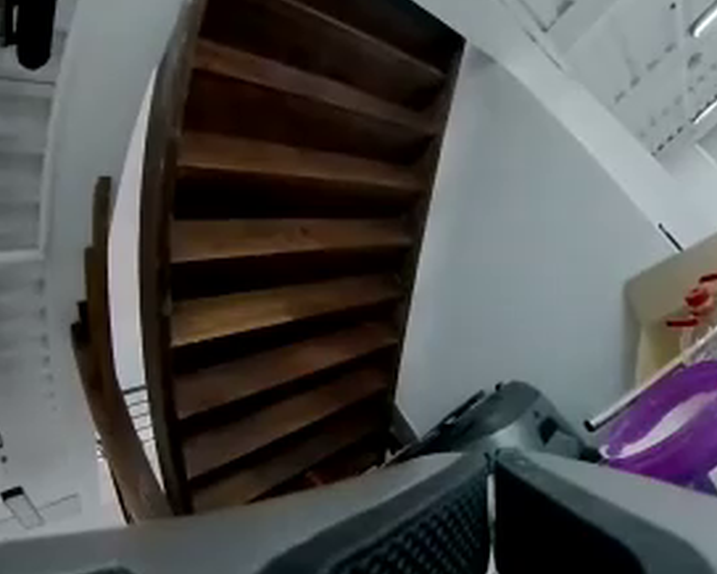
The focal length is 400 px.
For point x=407, y=417 versus the tub near x=694, y=430, the deeper object is point x=407, y=417.
Point x=673, y=27 lies at a distance from the tub near x=694, y=430 of about 3.9 metres.
Given point x=673, y=27 and point x=568, y=159, the farther one from the lens is point x=673, y=27.
